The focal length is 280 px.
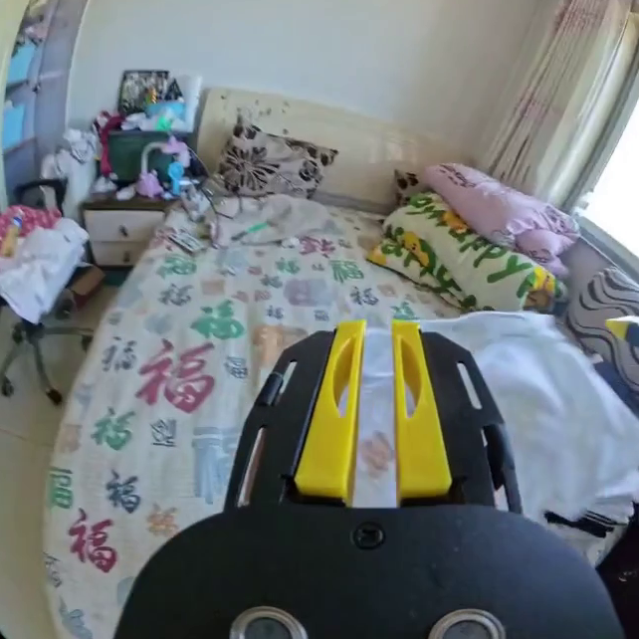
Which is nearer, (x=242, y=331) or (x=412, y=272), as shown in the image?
(x=242, y=331)

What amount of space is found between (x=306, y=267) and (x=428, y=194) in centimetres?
132.4

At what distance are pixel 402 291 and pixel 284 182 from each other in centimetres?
133.1

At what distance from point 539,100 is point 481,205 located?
1.494 metres

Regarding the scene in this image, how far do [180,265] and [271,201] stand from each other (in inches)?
35.92

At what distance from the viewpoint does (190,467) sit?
0.731 metres

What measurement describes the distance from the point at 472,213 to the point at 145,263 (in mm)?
2037

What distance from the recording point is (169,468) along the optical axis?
71.4cm

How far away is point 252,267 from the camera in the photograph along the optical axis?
1.571 m

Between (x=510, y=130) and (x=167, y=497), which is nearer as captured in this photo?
(x=167, y=497)

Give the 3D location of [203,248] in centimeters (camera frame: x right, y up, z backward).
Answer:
(-71.8, 42.1, -162.7)

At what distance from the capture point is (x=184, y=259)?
151.8cm

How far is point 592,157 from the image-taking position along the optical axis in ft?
4.286

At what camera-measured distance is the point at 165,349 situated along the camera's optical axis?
1042mm

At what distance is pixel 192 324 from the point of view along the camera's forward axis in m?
1.169

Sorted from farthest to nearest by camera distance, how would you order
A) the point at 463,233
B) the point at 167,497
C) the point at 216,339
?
the point at 463,233
the point at 216,339
the point at 167,497

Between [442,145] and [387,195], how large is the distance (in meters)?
0.859

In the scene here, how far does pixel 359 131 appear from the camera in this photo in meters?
2.286

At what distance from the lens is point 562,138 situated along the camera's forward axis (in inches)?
54.91

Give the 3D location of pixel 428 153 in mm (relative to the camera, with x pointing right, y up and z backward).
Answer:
(1059, 1730, -2435)

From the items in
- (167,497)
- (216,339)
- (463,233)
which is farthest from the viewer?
(463,233)

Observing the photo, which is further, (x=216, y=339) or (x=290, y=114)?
(x=290, y=114)

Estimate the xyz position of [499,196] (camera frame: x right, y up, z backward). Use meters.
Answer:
(1.122, 0.805, -1.437)
